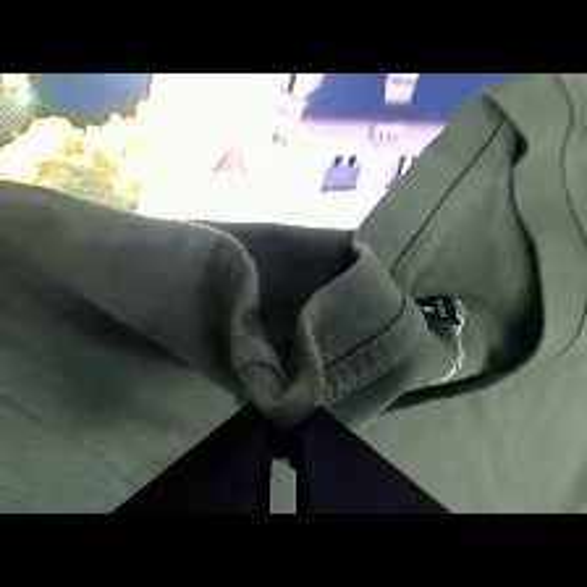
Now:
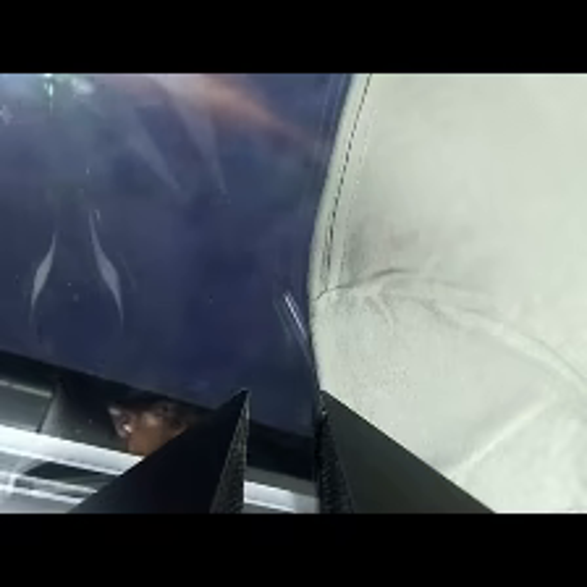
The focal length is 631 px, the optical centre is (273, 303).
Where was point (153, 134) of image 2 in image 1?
out of view
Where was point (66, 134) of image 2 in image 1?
out of view
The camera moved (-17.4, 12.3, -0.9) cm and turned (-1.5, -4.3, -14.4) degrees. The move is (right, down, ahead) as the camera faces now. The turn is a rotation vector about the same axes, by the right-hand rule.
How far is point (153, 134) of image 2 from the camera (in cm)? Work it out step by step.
Match in image 1: out of view, so can't triangulate
Depth by eye ≈ 20.9 cm
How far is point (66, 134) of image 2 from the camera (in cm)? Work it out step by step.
Match in image 1: out of view, so can't triangulate
Depth by eye ≈ 20.3 cm
